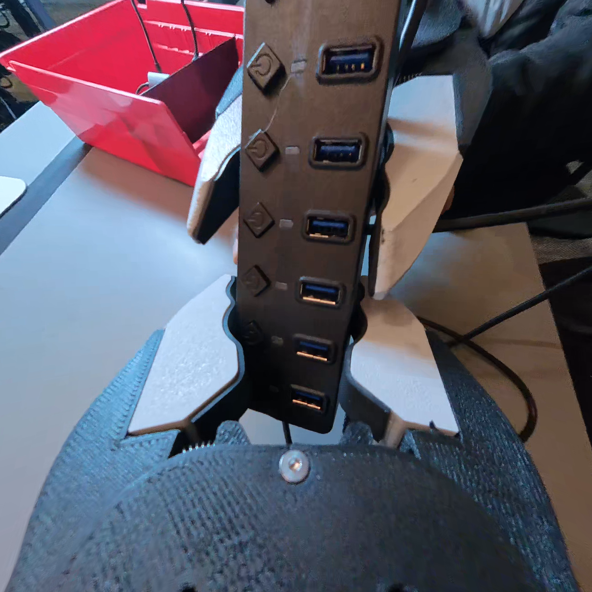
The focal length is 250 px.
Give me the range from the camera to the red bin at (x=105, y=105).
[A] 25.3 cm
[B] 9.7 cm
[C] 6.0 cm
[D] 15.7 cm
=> [A]
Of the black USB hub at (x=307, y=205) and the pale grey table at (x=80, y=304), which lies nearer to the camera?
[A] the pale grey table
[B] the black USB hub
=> [B]
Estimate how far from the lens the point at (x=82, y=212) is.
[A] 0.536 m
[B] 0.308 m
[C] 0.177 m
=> [B]
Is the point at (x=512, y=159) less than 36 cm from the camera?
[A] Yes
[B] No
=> [A]
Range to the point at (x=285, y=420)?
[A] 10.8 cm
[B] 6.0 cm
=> [A]
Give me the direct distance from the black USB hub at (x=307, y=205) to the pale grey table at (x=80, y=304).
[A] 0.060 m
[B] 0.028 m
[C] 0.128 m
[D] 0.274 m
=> [D]
